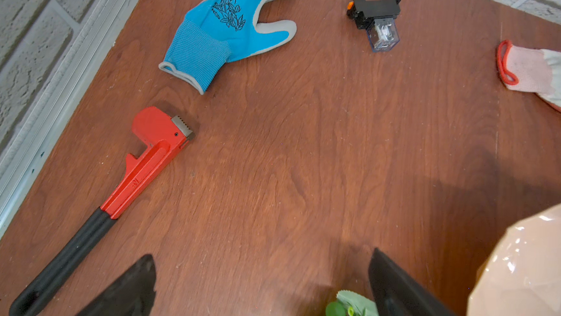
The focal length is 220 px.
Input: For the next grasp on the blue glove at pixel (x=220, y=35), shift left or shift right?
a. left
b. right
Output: a
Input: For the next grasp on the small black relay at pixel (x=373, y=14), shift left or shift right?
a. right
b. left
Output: a
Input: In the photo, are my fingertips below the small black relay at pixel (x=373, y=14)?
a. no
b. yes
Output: b
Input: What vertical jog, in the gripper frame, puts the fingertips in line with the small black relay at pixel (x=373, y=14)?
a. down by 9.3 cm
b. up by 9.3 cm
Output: b
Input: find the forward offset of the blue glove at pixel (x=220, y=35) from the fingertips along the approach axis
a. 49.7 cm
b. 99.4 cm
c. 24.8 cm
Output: c
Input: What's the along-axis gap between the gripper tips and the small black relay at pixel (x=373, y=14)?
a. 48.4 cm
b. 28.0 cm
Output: b
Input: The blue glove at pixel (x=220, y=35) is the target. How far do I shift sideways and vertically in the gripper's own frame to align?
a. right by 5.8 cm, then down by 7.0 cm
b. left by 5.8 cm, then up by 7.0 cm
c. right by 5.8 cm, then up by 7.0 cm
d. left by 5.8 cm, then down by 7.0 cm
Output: b
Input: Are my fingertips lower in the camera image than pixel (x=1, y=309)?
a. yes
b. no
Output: b
